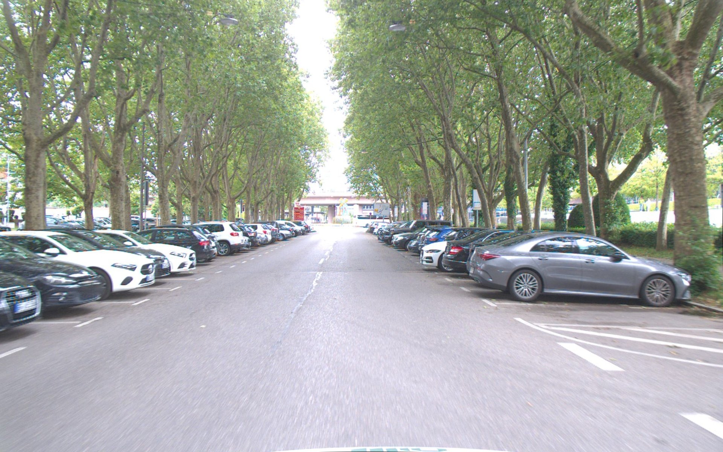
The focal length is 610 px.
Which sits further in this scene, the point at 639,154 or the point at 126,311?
the point at 639,154

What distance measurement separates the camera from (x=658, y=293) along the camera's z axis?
41.3 ft

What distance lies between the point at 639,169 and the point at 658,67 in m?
22.9

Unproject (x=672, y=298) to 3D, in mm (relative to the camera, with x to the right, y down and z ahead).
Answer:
(6323, 1515, 12606)

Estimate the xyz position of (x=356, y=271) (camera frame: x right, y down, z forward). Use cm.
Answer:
(-36, 151, 1959)

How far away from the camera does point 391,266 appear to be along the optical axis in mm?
22078

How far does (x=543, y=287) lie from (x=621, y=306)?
1.57 meters

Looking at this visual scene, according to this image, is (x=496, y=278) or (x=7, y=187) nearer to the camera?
(x=496, y=278)

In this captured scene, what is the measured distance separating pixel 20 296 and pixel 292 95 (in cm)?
4508

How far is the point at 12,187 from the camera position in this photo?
73.5 m

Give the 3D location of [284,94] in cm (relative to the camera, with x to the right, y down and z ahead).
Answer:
(-662, -975, 4855)

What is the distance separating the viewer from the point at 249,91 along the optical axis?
4043 centimetres

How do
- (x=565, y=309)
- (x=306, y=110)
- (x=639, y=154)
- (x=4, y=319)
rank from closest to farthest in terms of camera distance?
1. (x=4, y=319)
2. (x=565, y=309)
3. (x=639, y=154)
4. (x=306, y=110)

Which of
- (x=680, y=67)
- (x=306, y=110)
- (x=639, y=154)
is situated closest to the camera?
(x=680, y=67)

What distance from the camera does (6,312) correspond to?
8086 mm

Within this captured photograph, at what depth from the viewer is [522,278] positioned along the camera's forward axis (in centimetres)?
1266

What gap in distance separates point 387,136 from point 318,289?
29.8 m

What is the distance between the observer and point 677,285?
1272 cm

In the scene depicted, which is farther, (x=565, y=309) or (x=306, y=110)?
(x=306, y=110)

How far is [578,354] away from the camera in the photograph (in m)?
7.35

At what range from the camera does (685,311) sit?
1203 cm

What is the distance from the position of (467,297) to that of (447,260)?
219 inches

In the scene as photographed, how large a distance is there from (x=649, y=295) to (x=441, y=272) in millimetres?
7696
